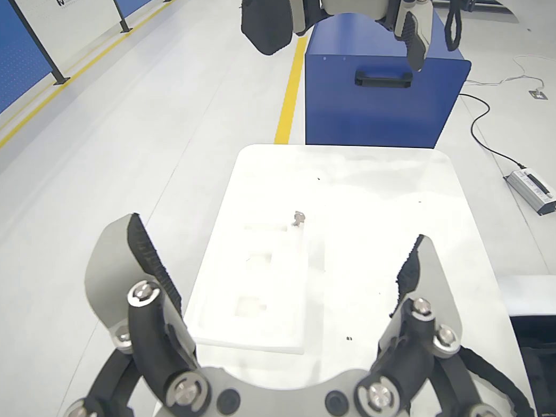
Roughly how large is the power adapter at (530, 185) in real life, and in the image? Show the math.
Actual size ≈ 28.3 cm
Edge pixels: (515, 170), (555, 210)
Size in the image = √((555 − 515)² + (210 − 170)²) = 57 px
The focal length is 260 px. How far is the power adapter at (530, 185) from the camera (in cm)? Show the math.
Depth = focal length × actual size ÷ size in the image = 260 × 28.3 ÷ 57 = 129.1 cm
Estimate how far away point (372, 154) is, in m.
0.715
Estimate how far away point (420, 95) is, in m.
0.659
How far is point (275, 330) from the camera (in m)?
0.416
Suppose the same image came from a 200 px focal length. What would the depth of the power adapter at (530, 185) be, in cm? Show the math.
Depth = focal length × actual size ÷ size in the image = 200 × 28.3 ÷ 57 = 99.3 cm
